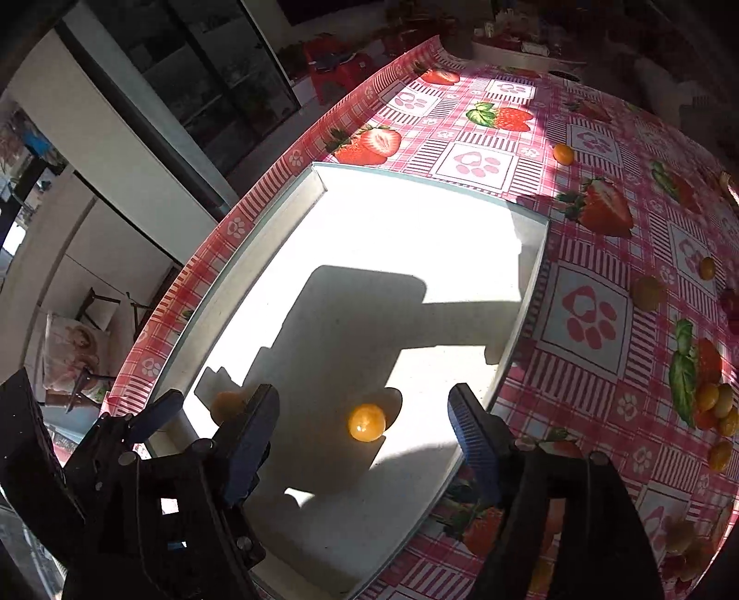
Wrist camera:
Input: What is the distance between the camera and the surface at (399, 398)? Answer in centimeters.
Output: About 16.2 cm
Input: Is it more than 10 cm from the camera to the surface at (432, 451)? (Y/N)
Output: Y
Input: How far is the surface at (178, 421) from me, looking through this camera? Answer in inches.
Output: About 7.8 in
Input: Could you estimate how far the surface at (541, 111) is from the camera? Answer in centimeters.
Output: About 24.5 cm
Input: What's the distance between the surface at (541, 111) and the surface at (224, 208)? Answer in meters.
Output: About 1.378 m
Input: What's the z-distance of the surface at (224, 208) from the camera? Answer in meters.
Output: About 1.232 m
